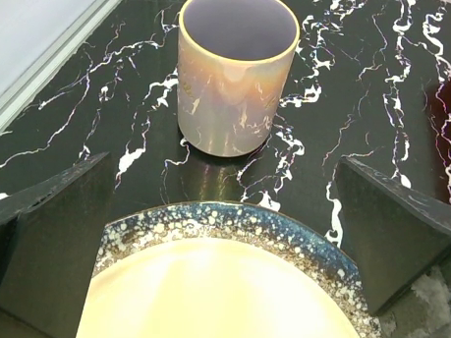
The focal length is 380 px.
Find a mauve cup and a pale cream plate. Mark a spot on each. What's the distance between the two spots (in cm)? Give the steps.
Mauve cup: at (236, 70), depth ~ 25.1 cm
Pale cream plate: at (222, 302), depth ~ 25.2 cm
Offset in the image plane ~ 15.3 cm
Depth offset = 25.2 - 25.1 = 0.1 cm
Total distance = sqrt(offset in the image plane**2 + depth offset**2) = sqrt(15.3**2 + 0.1**2) = 15.3 cm
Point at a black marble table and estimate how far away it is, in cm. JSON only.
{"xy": [359, 45], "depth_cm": 45.6}
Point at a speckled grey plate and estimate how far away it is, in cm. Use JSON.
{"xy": [212, 222], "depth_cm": 27.9}
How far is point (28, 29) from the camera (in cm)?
41.5
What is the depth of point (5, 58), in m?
0.396
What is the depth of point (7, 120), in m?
0.333
